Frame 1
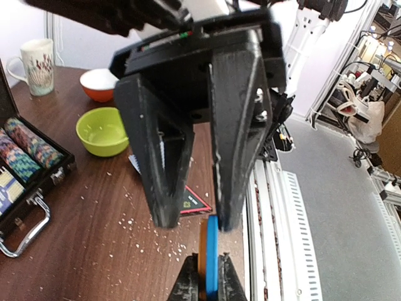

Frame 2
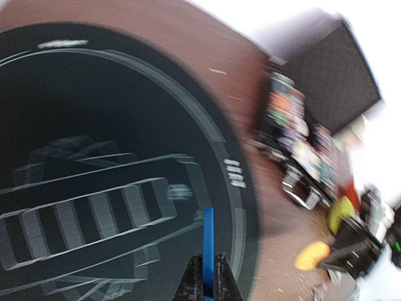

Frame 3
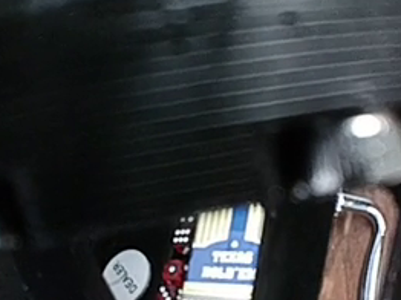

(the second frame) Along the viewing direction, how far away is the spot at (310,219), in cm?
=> 42.4 centimetres
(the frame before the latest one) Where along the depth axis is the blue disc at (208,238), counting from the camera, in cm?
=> 9.2 centimetres
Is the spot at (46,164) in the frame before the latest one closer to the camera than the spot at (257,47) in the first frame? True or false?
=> false
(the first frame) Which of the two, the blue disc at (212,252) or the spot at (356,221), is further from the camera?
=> the spot at (356,221)
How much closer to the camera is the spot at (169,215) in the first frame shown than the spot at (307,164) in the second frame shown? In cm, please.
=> 29.6 centimetres
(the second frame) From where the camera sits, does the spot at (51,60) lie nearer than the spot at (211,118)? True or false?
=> true
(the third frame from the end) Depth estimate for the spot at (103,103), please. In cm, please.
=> 47.9 centimetres
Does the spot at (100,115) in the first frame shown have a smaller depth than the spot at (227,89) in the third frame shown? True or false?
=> false
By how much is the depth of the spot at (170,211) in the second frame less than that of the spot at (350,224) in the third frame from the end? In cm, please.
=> 18.2 centimetres
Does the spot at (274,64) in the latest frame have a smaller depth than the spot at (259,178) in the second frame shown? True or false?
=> true
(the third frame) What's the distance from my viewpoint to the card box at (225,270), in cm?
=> 31.4 centimetres
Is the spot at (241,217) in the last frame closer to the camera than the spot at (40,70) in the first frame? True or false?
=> true
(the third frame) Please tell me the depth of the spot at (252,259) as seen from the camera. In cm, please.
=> 30.6 centimetres
